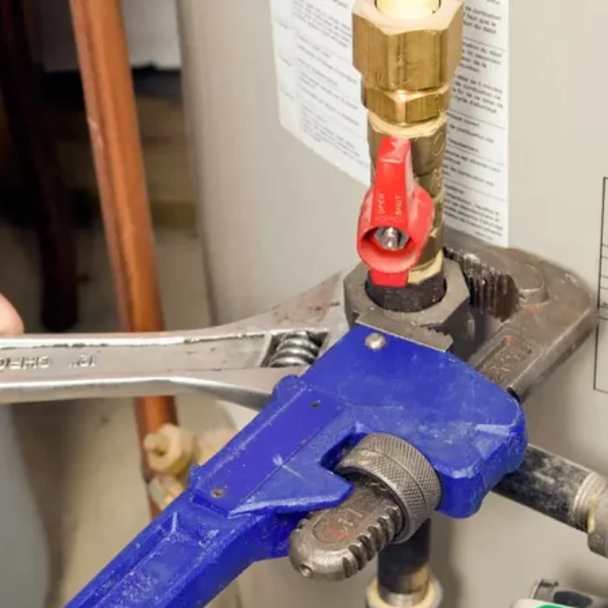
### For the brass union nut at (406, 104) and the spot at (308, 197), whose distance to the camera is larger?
the spot at (308, 197)

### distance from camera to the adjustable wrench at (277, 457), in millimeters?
approx. 642 millimeters

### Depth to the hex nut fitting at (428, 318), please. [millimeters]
approx. 681 millimeters

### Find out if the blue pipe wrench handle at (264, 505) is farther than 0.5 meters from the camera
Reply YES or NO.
YES

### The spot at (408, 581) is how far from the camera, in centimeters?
approx. 78.0 centimeters

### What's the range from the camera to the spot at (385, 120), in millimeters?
approx. 637 millimeters

